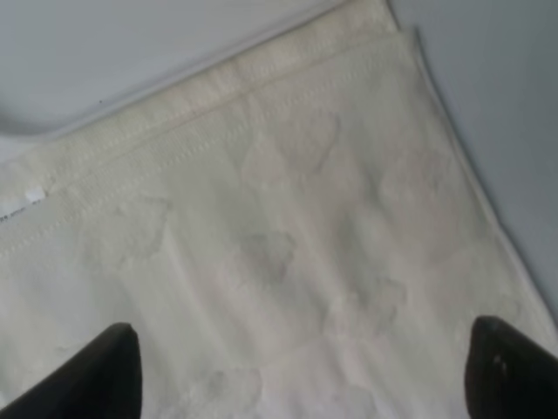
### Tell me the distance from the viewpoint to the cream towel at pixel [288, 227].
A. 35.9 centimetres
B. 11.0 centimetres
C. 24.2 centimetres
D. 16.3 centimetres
C. 24.2 centimetres

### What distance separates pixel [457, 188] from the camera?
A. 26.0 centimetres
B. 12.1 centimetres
A. 26.0 centimetres

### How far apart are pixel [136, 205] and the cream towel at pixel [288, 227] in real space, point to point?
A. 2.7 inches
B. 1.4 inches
A. 2.7 inches

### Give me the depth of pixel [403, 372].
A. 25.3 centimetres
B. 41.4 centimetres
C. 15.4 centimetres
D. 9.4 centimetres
A. 25.3 centimetres

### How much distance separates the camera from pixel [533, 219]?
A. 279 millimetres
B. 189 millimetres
A. 279 millimetres

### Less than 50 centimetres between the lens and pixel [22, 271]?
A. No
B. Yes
B. Yes

